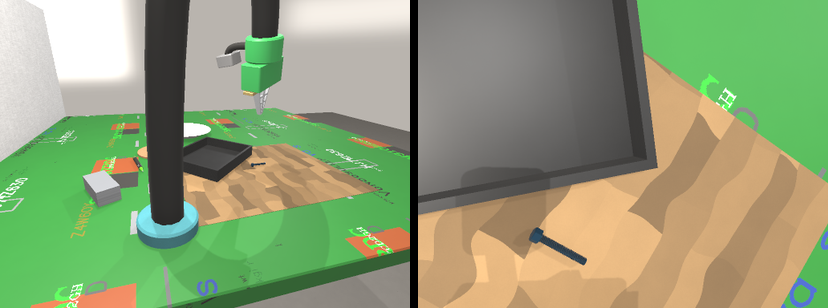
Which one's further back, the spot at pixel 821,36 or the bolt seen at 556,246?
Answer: the spot at pixel 821,36
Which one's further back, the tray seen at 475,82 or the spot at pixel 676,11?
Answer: the spot at pixel 676,11
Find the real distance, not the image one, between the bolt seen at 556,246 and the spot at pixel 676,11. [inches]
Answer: about 6.2 inches
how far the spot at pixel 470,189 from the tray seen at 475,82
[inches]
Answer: about 2.3 inches
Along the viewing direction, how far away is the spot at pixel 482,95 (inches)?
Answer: about 8.0 inches
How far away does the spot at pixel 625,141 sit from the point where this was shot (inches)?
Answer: about 9.1 inches
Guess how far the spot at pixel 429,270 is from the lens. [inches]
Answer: about 8.1 inches
